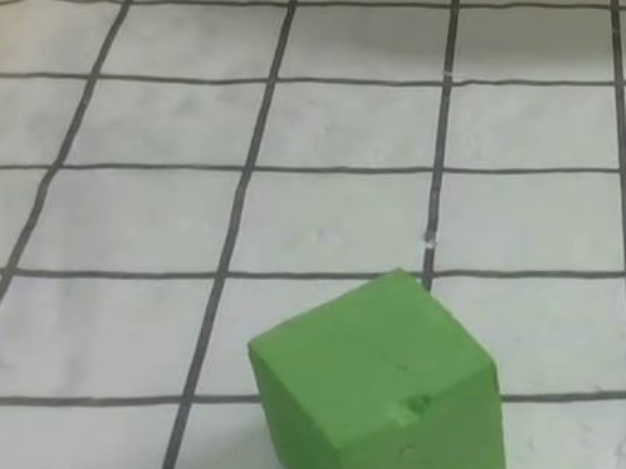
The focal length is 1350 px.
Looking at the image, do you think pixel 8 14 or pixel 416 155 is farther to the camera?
pixel 8 14

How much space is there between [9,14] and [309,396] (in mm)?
231

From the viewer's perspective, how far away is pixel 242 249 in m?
0.339

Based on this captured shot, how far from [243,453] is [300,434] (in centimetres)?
3.6

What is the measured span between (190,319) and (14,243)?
5.5 cm

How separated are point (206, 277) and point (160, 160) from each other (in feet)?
0.166

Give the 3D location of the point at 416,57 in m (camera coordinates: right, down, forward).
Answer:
(0.030, -0.051, 0.397)

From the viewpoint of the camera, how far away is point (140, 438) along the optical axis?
0.965 feet

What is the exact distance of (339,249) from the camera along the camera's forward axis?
0.334 meters

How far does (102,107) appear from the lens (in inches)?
15.47

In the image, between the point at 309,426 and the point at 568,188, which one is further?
the point at 568,188

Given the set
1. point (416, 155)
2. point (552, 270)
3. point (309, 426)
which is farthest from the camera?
point (416, 155)

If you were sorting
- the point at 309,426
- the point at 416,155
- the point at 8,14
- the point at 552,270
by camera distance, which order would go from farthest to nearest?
the point at 8,14 > the point at 416,155 > the point at 552,270 > the point at 309,426

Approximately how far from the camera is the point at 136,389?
306mm

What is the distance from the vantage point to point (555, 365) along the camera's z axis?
294mm

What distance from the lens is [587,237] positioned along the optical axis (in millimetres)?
326

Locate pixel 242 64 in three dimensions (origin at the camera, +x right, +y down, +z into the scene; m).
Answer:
(-0.019, -0.048, 0.404)

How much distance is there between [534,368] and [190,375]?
2.97 inches

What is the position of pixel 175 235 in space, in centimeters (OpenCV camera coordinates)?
(-3.3, 0.1, 34.6)

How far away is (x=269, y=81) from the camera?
395 millimetres

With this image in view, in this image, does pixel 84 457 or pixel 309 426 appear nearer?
pixel 309 426

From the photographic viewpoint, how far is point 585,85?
377 millimetres

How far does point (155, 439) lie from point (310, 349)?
0.175ft
